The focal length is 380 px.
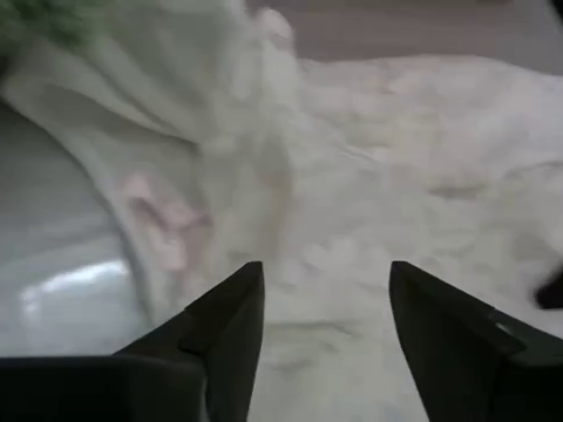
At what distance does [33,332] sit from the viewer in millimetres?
133

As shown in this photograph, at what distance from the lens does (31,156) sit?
15.6 centimetres

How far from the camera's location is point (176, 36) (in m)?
0.14

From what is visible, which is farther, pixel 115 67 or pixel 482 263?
pixel 482 263

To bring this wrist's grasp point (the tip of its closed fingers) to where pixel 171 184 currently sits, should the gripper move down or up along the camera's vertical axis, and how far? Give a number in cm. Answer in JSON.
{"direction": "up", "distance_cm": 3.2}

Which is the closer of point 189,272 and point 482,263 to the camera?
point 189,272

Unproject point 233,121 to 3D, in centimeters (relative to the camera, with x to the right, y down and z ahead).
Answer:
(-1.9, -3.6, 15.5)

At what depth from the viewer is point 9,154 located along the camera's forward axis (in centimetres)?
15.3

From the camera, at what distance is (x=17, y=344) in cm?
13.0

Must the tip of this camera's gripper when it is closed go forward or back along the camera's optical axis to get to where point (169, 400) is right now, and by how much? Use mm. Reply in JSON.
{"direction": "back", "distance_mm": 64}

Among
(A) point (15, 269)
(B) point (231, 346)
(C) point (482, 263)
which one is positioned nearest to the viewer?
(B) point (231, 346)

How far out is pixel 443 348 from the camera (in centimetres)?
7.4

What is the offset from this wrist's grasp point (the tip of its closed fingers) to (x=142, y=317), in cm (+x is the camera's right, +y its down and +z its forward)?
(-6.9, 2.2, 4.3)

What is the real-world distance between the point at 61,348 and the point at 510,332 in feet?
0.46

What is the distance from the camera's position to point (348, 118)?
0.21m

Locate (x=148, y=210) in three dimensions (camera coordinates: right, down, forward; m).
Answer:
(-0.057, 0.000, 0.164)

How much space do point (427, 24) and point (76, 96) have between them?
32.9 cm

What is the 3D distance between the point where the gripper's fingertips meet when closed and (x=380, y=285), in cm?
8.5

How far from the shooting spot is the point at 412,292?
0.287 ft

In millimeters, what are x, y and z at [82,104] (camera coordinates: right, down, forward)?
(-83, -44, 160)

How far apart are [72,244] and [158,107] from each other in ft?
0.21

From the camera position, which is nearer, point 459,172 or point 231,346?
point 231,346

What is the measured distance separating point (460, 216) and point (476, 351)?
0.20 metres

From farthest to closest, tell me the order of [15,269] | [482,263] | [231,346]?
1. [482,263]
2. [15,269]
3. [231,346]

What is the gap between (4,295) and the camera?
0.13m

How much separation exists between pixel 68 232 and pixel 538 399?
0.16 metres

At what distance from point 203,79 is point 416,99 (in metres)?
0.16
